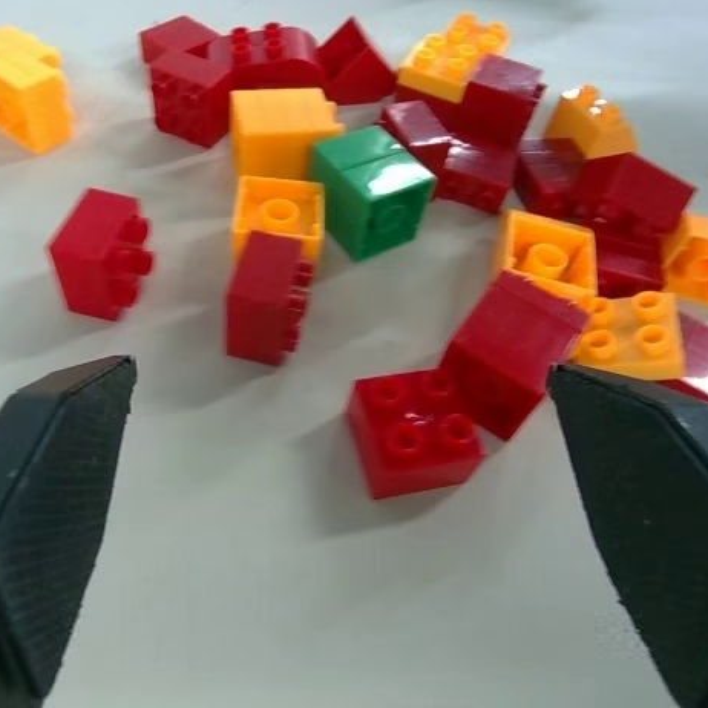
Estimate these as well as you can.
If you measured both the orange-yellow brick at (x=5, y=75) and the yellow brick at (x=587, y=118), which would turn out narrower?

yellow brick

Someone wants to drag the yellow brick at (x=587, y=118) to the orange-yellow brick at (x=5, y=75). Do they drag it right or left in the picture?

left

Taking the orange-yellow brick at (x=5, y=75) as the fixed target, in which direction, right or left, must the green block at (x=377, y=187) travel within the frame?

left

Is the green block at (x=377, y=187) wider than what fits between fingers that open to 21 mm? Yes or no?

Yes.

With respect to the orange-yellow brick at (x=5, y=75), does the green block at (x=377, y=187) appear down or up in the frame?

down

